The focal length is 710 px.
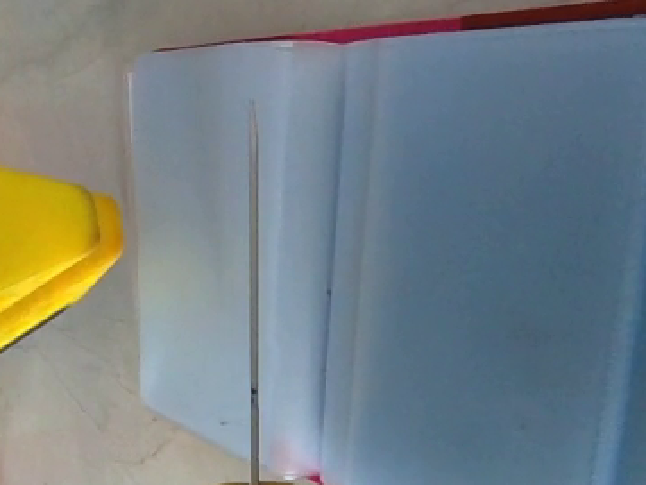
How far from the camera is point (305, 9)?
6.57 inches

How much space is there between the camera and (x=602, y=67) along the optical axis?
0.366ft

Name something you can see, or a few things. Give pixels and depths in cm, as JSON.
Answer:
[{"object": "sleeves", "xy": [539, 276], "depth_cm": 12.0}]

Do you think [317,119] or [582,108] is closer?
[582,108]

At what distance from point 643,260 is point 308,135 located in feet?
0.23

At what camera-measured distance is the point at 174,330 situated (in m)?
0.19

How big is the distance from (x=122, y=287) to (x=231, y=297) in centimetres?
7.7

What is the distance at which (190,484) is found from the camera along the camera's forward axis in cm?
20.8

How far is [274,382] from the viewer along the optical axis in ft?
0.52

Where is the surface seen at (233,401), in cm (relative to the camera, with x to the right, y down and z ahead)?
(-2.2, 3.9, 16.9)

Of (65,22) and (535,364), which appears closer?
(535,364)

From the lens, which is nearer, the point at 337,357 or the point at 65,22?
the point at 337,357

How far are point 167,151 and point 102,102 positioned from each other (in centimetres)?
6.7

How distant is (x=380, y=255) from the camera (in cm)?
14.2

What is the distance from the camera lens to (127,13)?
0.725 feet

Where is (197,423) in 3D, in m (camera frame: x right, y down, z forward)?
(-0.033, 0.047, 0.181)

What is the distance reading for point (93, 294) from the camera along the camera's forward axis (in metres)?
0.24

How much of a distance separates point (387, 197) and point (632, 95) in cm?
4.7
